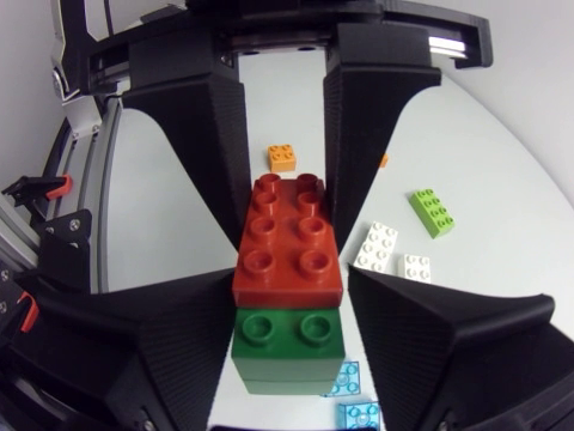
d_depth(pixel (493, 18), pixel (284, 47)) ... 34.0 cm
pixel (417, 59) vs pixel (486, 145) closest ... pixel (417, 59)
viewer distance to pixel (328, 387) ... 8.6 cm
